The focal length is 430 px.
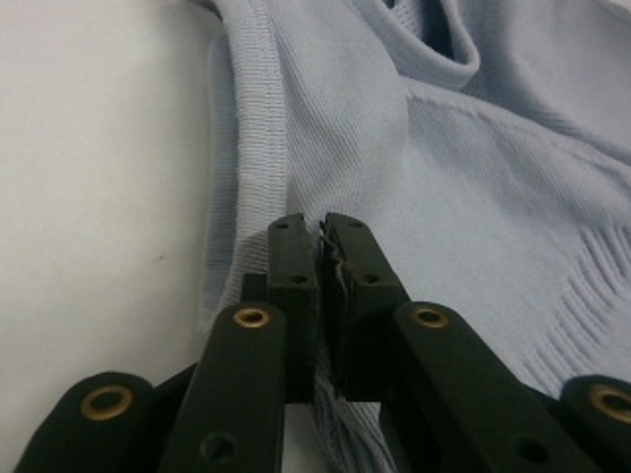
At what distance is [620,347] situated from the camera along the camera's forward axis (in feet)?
0.586

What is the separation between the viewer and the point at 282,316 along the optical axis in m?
0.072

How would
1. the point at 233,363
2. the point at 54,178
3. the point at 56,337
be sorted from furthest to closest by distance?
the point at 54,178, the point at 56,337, the point at 233,363

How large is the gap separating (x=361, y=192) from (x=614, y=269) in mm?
129

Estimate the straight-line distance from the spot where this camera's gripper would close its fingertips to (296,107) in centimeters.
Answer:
5.2

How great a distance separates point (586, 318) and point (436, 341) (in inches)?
5.64

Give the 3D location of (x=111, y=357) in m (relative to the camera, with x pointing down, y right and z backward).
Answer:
(0.035, -0.059, -0.117)

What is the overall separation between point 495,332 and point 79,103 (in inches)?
7.05

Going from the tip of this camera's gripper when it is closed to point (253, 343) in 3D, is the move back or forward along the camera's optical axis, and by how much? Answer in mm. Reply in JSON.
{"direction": "back", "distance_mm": 48}

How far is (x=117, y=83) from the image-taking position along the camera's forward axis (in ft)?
0.552

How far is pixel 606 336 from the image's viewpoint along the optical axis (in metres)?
0.179

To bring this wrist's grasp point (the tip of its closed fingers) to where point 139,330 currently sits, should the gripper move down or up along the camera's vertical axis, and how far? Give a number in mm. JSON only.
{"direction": "down", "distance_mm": 20}

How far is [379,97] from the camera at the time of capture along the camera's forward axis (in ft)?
0.514

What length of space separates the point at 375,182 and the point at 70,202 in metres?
0.105

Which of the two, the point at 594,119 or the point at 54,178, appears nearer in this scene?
the point at 54,178

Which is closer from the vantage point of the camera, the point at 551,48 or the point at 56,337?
the point at 56,337

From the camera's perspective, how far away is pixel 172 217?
145 mm

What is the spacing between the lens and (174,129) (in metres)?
0.165

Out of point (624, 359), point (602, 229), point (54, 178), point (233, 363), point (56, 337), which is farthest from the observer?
point (602, 229)

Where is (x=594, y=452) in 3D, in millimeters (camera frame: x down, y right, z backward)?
(27, 35, -57)

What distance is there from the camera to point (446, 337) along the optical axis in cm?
7.0

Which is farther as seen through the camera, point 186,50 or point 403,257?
point 186,50

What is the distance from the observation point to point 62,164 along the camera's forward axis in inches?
5.62

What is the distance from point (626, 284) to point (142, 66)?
22.8 cm

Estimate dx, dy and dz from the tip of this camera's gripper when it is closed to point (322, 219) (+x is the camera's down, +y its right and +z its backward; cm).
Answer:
(-1.3, 0.3, -1.5)

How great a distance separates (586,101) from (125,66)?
0.228 meters

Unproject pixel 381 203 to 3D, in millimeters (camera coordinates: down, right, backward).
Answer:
(-12, 24, -163)
